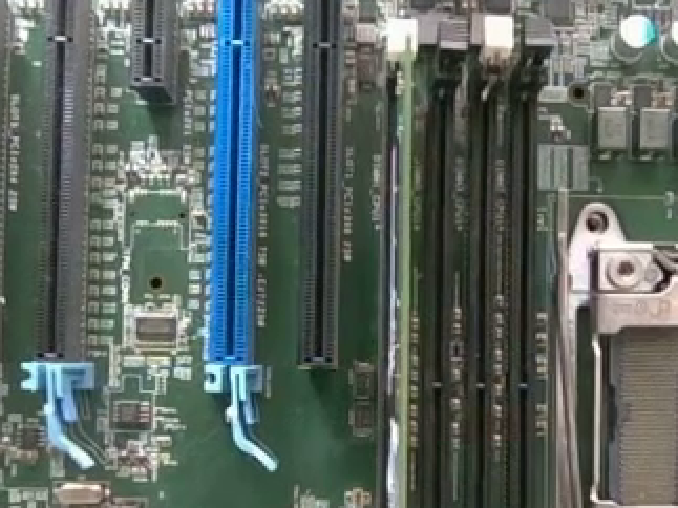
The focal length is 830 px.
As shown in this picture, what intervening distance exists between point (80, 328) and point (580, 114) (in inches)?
5.21

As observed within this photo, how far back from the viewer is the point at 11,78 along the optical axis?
211 mm

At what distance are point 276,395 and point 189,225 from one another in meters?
0.05

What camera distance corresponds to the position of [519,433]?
0.636 feet

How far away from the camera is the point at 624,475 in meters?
0.19

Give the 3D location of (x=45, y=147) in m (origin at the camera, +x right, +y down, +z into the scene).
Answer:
(-0.070, -0.025, 0.204)

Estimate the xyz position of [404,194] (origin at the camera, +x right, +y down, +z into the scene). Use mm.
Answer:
(15, -13, 185)

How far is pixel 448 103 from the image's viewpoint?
0.20 metres

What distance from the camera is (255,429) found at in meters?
0.20

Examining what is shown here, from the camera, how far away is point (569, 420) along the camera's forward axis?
192 mm

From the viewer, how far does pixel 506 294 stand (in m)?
0.20

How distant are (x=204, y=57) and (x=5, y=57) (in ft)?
0.16

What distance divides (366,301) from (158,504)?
0.230 feet

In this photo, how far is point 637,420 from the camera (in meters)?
0.19

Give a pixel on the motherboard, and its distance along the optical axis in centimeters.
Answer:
[156, 257], 20.4 centimeters
